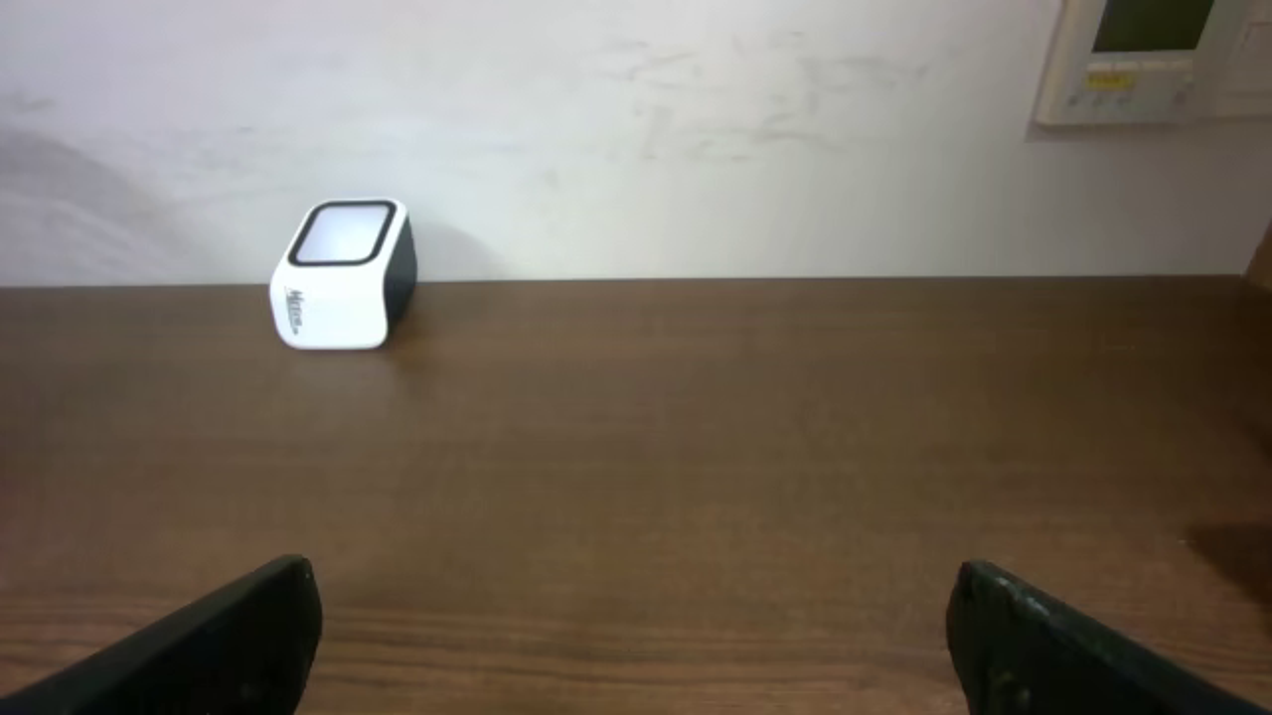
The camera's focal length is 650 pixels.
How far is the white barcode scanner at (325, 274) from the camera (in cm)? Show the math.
True span ≈ 11.4 cm
Edges: (273, 274), (416, 274)
Apparent span = 416 − 273 = 143 px
Depth = focal length × true span / apparent span = 650 × 11.4 / 143 = 51.8 cm
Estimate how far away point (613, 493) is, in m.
0.363
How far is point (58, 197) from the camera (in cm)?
60.6
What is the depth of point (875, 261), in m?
0.618
